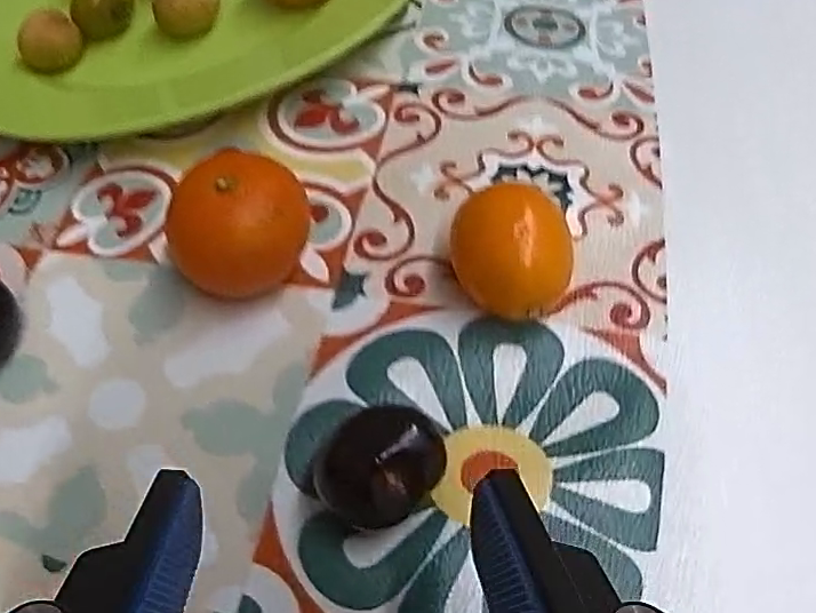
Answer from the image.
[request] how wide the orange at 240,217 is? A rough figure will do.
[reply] About 38 millimetres.
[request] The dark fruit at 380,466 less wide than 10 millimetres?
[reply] No.
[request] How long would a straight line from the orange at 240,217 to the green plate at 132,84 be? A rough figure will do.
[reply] About 113 millimetres.
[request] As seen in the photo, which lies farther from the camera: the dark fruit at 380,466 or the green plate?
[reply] The green plate.
